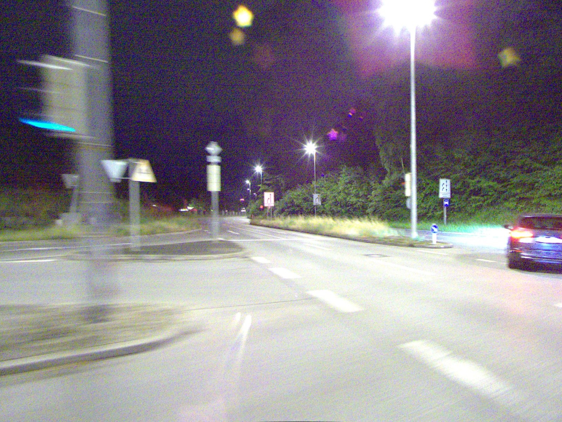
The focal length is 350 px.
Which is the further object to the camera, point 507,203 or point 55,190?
point 55,190

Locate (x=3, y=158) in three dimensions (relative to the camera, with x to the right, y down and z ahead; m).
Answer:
(-20.21, -3.67, 26.62)

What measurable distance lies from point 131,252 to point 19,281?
12.5 ft

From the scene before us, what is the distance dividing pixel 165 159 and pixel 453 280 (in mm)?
9925

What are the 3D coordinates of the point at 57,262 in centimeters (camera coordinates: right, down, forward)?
(-627, 140, 1014)

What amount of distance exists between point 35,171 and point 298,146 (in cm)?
5225

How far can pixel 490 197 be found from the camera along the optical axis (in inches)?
1095

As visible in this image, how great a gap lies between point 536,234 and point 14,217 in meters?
26.5

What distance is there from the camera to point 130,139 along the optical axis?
12080 millimetres

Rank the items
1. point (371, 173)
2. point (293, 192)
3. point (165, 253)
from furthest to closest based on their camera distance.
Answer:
point (293, 192)
point (371, 173)
point (165, 253)

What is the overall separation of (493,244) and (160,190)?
64.1 meters

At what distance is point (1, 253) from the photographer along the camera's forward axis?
11.7 meters

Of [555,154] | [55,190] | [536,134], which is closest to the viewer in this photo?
[555,154]

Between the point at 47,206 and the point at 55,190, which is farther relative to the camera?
the point at 55,190

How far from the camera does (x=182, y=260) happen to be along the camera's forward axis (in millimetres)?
10365

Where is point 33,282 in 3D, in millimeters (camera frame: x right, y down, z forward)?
(-5132, 1424, 7527)

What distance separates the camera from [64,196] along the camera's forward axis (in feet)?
91.1

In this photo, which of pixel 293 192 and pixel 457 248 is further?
pixel 293 192

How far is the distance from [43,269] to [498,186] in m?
29.8

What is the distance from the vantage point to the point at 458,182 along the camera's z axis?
29697mm

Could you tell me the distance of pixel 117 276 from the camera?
26.5 ft

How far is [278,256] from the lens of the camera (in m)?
11.5

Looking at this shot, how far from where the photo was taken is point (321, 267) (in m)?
9.37
